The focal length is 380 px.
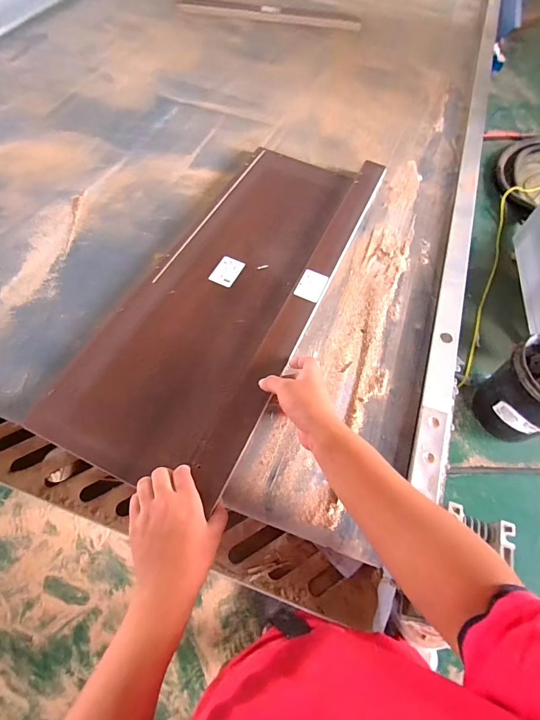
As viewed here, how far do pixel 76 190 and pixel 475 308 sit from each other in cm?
205.2

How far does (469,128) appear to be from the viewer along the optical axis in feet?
3.239

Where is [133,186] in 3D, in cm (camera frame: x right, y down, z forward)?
(-28.4, -36.0, 78.6)

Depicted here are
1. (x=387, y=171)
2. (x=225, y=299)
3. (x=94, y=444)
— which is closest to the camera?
(x=94, y=444)

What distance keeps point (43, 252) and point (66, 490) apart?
0.420 metres

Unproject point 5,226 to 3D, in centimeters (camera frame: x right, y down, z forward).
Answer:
(-50.0, -25.1, 71.4)

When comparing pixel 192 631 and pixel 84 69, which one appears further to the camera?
pixel 192 631

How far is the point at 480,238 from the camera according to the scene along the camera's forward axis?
2.429m

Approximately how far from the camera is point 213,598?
1.267 m

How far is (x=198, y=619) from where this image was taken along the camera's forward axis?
4.073ft

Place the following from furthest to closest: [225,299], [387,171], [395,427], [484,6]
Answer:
1. [484,6]
2. [387,171]
3. [225,299]
4. [395,427]

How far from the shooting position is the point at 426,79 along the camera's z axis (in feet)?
3.515

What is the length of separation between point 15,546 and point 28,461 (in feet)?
3.054

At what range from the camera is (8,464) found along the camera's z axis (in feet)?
2.139

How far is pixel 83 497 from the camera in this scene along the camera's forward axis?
2.040 ft

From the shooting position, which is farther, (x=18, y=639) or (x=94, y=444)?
(x=18, y=639)

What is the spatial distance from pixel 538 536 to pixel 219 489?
1.609 metres

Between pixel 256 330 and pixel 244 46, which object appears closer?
pixel 256 330

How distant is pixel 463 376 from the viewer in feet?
5.809

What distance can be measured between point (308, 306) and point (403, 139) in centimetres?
62.2

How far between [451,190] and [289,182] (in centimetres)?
37.2

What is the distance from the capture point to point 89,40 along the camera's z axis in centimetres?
105.7

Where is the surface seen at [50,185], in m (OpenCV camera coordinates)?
(-0.460, -0.365, 0.793)
